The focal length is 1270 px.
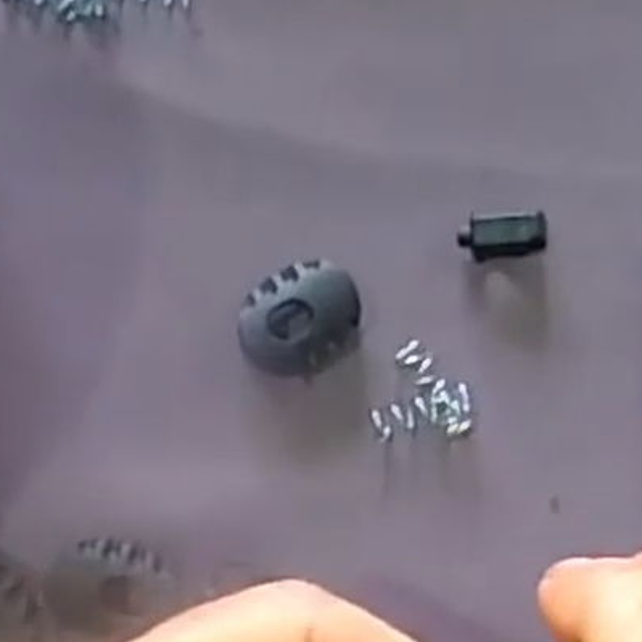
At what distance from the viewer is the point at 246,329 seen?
0.22 metres

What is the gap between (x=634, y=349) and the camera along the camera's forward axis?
23.4 centimetres

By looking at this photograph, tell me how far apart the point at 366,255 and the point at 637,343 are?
5.3 centimetres

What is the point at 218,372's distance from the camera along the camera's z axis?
0.23m

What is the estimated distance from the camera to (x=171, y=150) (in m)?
0.23

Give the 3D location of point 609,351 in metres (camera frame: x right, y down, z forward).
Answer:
(0.054, 0.006, 0.234)

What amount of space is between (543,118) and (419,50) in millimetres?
26

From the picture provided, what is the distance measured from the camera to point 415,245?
9.18 inches

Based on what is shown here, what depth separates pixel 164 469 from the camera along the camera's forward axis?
22.5 cm

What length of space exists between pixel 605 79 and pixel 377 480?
8.6 cm

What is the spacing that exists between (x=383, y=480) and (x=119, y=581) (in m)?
0.05

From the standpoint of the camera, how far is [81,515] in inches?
8.79

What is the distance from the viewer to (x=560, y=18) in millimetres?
238

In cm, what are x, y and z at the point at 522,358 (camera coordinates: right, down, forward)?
(3.7, 0.7, 23.3)

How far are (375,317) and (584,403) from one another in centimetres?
4.2

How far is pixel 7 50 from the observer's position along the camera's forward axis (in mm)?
232

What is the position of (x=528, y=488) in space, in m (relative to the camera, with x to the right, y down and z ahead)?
(0.038, 0.031, 0.231)
